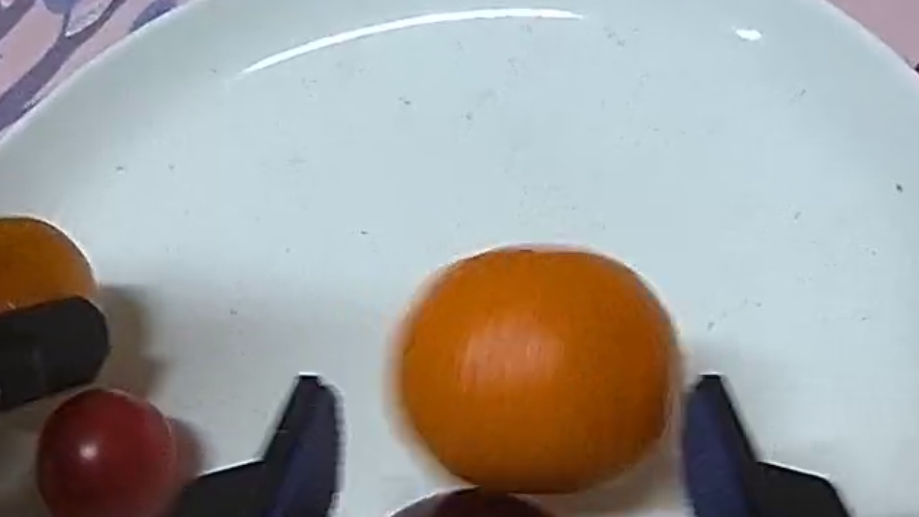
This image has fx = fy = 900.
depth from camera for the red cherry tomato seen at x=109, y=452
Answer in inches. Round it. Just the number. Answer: 6
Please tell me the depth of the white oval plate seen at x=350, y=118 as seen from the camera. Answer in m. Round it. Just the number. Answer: 0.25
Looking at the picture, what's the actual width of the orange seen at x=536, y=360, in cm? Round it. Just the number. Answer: 4
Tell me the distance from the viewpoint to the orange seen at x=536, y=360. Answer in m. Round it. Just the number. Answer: 0.13
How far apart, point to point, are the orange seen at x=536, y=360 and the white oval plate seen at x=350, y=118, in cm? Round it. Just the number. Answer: 14
